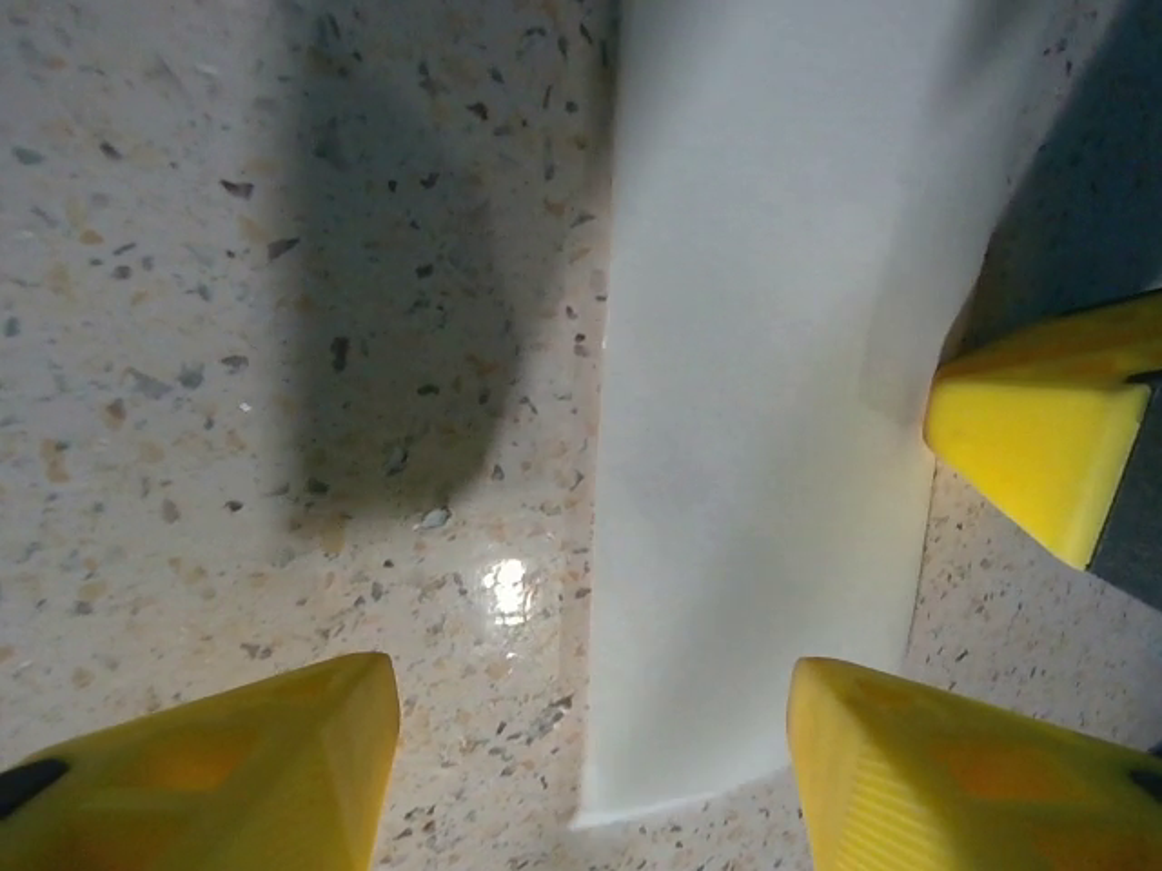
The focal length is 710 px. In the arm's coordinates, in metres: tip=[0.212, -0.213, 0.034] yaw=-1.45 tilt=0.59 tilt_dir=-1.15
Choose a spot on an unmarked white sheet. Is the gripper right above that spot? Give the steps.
Unmarked white sheet: pixel (812, 146)
Spot straight below the gripper: (507, 609)
Offset right in the image: about 0.060 m
Offset up in the image: about 0.071 m
Image right, in the arm's axes = (cos(yaw), sin(yaw)) = (cos(-1.45), sin(-1.45)) = (0.121, -0.993)
Image up, in the arm's axes = (-sin(yaw), cos(yaw)) = (0.993, 0.121)
Move = offset right * image right + offset up * image up = 0.060 * (0.121, -0.993) + 0.071 * (0.993, 0.121) = (0.078, -0.051) m
New position = tip + move = (0.212, -0.213) + (0.078, -0.051) = (0.290, -0.264) m
Distance to move = sqrt(0.078^2 + (-0.051)^2) = 0.093 m
Lined up (within 0.02 m)? 0.093 >= 0.02, so no
